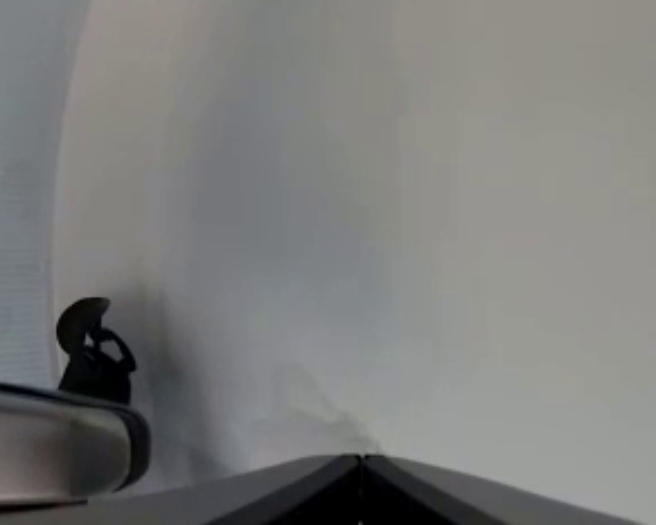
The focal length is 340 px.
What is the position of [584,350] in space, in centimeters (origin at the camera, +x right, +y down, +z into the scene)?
(18.0, 6.0, 19.5)

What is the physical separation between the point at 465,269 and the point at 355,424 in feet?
0.728

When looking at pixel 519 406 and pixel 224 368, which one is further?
pixel 224 368

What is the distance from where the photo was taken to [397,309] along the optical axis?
324 millimetres

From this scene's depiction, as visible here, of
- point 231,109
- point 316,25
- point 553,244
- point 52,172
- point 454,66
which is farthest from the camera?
point 52,172

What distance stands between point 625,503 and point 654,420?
0.230 ft

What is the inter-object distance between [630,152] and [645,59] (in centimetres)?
7.0

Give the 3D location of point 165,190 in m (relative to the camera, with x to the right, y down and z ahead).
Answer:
(-0.449, -0.203, 0.905)

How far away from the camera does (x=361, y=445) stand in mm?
355

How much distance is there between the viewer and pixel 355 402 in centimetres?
36.5

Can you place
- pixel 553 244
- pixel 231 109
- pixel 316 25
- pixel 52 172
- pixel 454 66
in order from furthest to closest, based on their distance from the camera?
pixel 52 172
pixel 231 109
pixel 316 25
pixel 454 66
pixel 553 244

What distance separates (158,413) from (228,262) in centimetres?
71.5

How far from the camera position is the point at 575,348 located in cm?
20.1

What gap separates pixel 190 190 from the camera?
0.757 m

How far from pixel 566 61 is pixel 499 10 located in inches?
3.33

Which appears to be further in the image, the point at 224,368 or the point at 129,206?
the point at 129,206

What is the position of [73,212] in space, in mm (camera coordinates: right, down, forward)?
(-780, -162, 929)

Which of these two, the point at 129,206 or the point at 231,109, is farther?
the point at 129,206

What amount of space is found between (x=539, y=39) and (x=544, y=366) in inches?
10.19

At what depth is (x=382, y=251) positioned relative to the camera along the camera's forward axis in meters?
0.341

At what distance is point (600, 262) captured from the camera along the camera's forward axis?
19.1cm

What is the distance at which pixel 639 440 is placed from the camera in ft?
0.519

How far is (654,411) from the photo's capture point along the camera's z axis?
153mm
